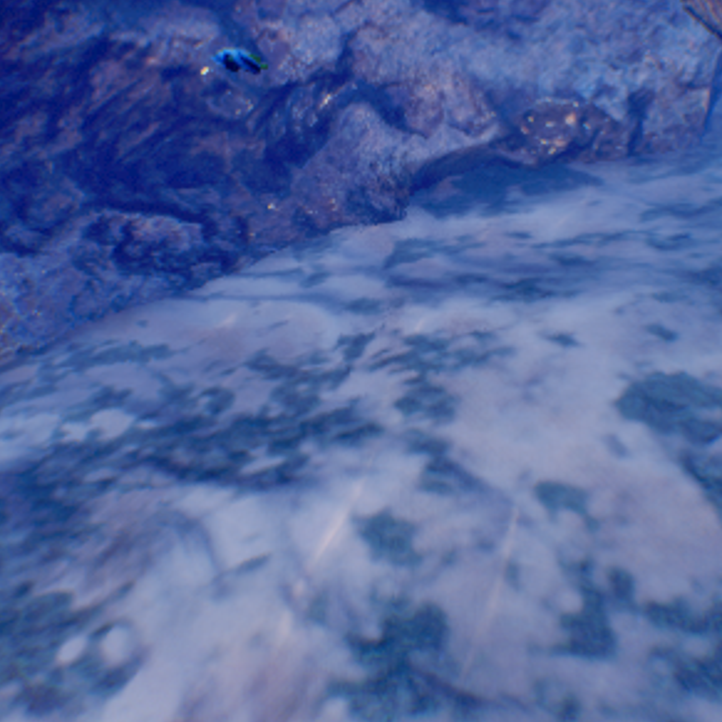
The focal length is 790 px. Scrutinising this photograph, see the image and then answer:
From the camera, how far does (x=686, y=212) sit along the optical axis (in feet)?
16.3

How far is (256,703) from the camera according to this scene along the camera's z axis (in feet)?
8.74

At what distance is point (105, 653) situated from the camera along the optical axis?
2912 mm

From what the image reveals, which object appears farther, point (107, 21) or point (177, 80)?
point (177, 80)

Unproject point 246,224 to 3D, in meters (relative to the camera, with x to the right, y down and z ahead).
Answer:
(-0.88, -1.09, 6.12)

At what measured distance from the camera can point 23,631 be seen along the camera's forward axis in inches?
122

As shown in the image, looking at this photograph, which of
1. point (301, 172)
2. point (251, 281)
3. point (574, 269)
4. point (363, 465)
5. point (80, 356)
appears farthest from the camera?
point (301, 172)

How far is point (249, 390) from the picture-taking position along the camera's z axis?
4.17 m

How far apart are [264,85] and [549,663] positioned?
5.08 m

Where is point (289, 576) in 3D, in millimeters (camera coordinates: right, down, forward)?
(-251, 743, 3003)

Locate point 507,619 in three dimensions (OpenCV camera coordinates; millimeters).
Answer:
(488, 825, 2767)

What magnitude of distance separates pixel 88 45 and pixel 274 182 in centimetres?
178

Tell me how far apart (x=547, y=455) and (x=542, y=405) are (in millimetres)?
305

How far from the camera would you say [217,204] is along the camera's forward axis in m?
6.26

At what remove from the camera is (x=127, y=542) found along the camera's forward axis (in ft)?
11.1

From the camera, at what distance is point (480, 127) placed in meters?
6.12

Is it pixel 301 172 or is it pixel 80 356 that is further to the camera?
pixel 301 172

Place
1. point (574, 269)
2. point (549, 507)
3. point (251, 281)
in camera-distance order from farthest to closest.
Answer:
point (251, 281), point (574, 269), point (549, 507)

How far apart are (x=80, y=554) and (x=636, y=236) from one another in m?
3.50

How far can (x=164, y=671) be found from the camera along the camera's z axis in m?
2.79

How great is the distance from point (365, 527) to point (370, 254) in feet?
8.94

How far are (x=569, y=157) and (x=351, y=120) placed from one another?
1841 mm

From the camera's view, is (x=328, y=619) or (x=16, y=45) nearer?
(x=328, y=619)
